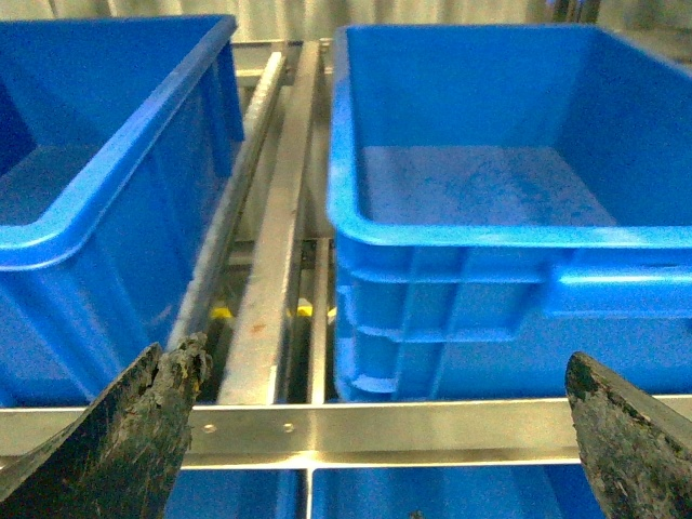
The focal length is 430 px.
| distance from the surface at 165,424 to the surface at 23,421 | 11 inches |
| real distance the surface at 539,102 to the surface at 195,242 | 19 inches |
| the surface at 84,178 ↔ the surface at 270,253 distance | 7 inches |
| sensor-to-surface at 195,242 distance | 17 inches |
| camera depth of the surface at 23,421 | 11 inches |
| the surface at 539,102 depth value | 23 inches |
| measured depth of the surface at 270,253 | 16 inches |
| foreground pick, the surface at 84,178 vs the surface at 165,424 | The surface at 165,424 |
